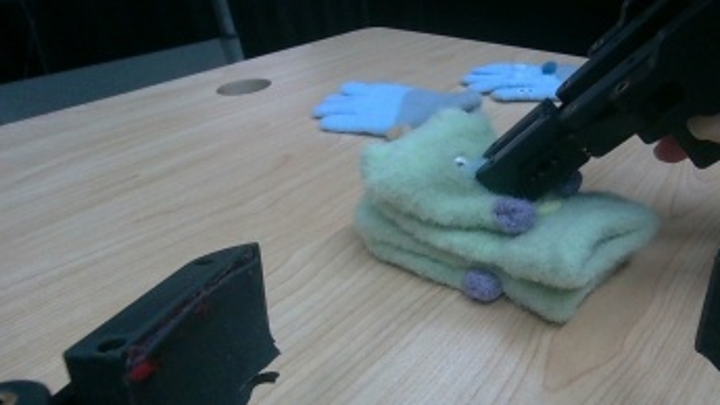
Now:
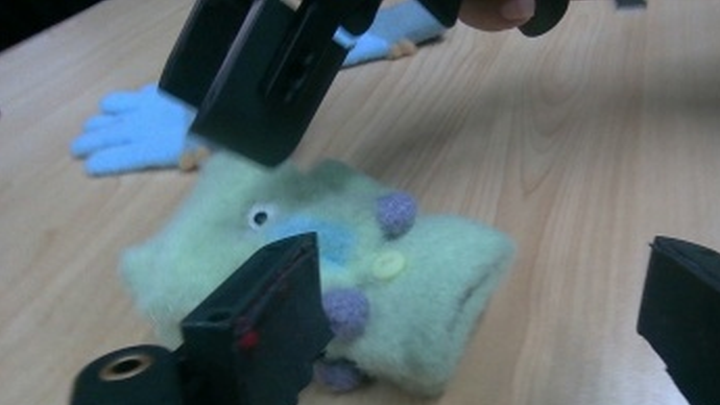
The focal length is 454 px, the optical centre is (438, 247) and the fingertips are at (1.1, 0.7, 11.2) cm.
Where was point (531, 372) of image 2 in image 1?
[645, 338]
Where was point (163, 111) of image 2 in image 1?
[384, 99]
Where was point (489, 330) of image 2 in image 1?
[611, 298]
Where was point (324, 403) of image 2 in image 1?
[462, 306]
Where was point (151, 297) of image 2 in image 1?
[382, 176]
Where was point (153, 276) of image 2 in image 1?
[387, 163]
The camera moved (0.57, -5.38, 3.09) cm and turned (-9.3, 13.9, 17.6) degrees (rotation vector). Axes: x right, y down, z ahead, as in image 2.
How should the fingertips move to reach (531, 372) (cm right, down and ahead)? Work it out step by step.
Match in image 1: (645, 338)
Lens distortion: small
Without the rotation = (645, 338) rotated by (9.3, -13.9, -17.6) degrees = (528, 215)
Shift in y = 215 - 372 = -157 px
Pixels from centre = 215 - 247 = -32 px
Depth = (focal length × move down - pixels from centre × move ahead) / shift = (454 × (-5.38) - (-32) × 3.09) / (-157) = (-2442.52 - (-98.88)) / (-157) = -2343.64 / (-157) = 14.9 cm
Right of the camera = (x - centre x) × depth / focal length = (531 - 438) × 14.9 / 454 = 3.1 cm
Down from the camera = (y - centre y) × depth / focal length = (372 - 247) × 14.9 / 454 = 4.1 cm
Offset = (right, down, depth) - fingertips = (3.1, 4.1, 14.9) - (1.1, 0.7, 11.2) = (2.0, 3.4, 3.7) cm
Is that point where the fingertips would close? no
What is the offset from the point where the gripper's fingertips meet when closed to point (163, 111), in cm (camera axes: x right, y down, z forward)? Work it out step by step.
Match in image 1: (384, 99)
Lens distortion: small
Without the rotation = (384, 99) rotated by (9.3, -13.9, -17.6) degrees = (197, 44)
Shift in y = 44 - 111 = -67 px
Pixels from centre = 44 - 247 = -203 px
Depth = (focal length × move down - pixels from centre × move ahead) / shift = (454 × (-5.38) - (-203) × 3.09) / (-67) = (-2442.52 - (-627.27)) / (-67) = -1815.25 / (-67) = 27.1 cm
Right of the camera ≈ -16.6 cm
Down from the camera ≈ -8.2 cm
Offset = (right, down, depth) - fingertips = (-16.6, -8.2, 27.1) - (1.1, 0.7, 11.2) = (-17.7, -8.9, 15.9) cm
Is that point where the fingertips would close? no
